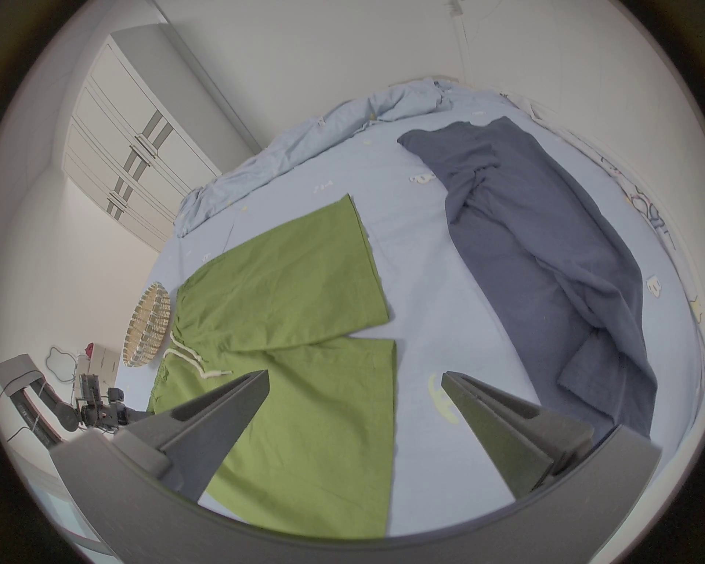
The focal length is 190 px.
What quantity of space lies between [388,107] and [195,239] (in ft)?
2.874

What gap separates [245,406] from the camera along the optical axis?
0.209 ft

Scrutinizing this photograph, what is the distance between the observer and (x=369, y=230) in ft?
0.946

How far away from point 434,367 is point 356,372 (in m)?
0.078

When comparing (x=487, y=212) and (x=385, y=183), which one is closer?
(x=487, y=212)

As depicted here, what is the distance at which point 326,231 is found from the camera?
317mm

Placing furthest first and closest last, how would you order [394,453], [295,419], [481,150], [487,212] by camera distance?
[481,150], [487,212], [295,419], [394,453]

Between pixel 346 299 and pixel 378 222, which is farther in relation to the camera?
pixel 378 222

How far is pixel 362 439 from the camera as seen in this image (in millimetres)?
151

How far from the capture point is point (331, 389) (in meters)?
0.185

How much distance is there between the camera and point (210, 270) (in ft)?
1.310

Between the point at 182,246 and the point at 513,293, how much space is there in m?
1.085

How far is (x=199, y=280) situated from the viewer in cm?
39.6

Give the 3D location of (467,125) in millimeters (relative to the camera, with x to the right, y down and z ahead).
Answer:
(280, -380, 334)

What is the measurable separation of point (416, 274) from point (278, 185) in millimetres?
515

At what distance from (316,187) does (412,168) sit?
0.734 feet

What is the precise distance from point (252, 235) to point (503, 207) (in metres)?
0.498

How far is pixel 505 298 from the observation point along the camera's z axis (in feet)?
0.543

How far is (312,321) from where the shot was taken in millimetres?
222

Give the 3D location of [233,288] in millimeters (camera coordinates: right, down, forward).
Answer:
(-223, 12, 323)

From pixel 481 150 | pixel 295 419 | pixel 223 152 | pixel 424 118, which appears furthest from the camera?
pixel 223 152

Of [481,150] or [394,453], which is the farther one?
[481,150]

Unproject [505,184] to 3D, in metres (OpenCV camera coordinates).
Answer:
(0.232, -0.148, 0.220)
